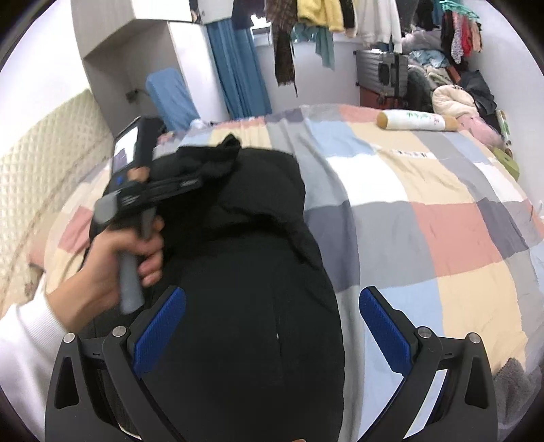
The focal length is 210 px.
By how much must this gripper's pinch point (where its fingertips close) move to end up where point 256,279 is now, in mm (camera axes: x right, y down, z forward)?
(-21, 40, 169)

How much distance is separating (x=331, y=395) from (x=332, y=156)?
1.648 ft

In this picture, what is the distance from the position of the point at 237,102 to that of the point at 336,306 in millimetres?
2051

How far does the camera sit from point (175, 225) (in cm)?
32.2

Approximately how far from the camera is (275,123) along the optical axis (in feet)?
2.27

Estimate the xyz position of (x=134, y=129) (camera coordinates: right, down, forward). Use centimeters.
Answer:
(-14.6, -10.6, 17.4)

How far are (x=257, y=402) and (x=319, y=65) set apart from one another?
7.526ft

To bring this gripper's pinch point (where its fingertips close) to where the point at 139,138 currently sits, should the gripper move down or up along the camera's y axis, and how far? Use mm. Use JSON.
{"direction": "up", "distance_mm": 128}

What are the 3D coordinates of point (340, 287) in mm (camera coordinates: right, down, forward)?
(99, 84, 275)

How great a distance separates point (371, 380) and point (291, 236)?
0.766ft

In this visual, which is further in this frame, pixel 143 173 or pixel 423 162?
pixel 423 162

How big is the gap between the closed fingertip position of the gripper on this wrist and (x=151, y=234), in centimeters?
15.3

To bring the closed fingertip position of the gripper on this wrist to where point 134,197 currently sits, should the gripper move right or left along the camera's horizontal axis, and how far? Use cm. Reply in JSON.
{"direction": "left", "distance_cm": 12.7}

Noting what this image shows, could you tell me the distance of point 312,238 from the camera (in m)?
0.30

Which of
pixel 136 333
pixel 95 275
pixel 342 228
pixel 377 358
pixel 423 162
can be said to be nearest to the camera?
pixel 136 333

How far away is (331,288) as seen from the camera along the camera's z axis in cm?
25.9

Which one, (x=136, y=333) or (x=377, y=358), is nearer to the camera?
(x=136, y=333)

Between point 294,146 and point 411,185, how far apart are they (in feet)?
1.08

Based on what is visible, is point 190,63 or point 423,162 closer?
point 423,162

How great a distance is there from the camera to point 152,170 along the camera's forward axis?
7.62 inches

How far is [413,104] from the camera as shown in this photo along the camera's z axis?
1189 mm

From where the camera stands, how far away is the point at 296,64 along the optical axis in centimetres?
155.8

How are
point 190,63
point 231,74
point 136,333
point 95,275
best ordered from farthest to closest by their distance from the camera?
point 231,74, point 190,63, point 95,275, point 136,333

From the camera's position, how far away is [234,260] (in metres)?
0.32

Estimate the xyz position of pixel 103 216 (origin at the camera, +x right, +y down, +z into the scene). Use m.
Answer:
(-0.154, -0.010, 0.149)

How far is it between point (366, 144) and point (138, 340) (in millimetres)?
624

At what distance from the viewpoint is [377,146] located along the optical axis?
1.617 feet
